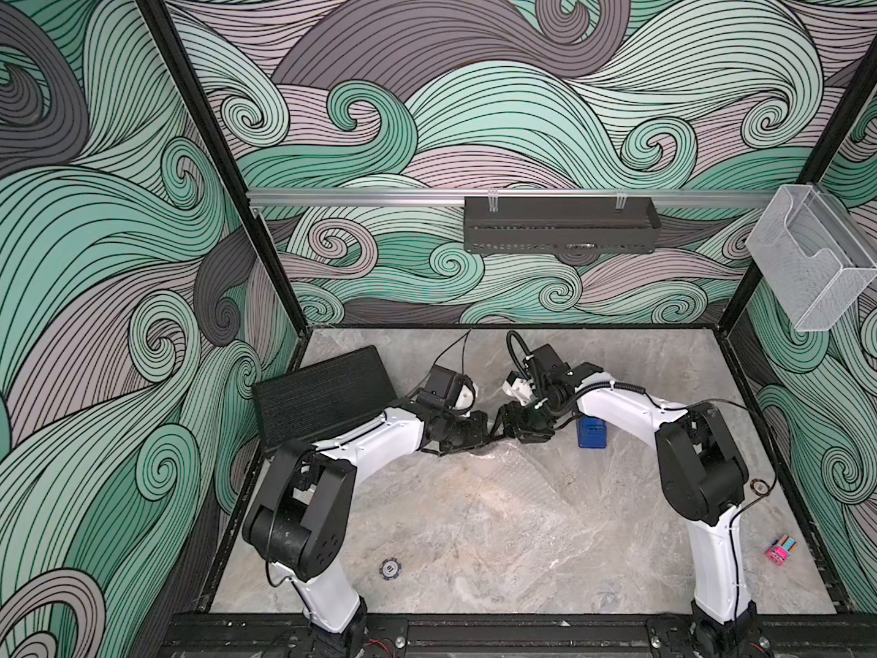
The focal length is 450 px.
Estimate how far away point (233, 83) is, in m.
0.81
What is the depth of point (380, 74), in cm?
81.1
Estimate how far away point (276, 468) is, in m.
0.49
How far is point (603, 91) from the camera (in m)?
0.83
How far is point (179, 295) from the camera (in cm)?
80.1
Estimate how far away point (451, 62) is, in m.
0.80
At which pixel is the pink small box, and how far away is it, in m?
(778, 552), 0.821 m
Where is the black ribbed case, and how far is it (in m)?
(292, 409), 0.996 m
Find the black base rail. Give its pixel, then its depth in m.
(284, 636), 0.749 m
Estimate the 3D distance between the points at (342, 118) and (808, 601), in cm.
124.1
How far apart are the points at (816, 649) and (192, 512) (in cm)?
112.8
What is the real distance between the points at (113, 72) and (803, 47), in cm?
111.7
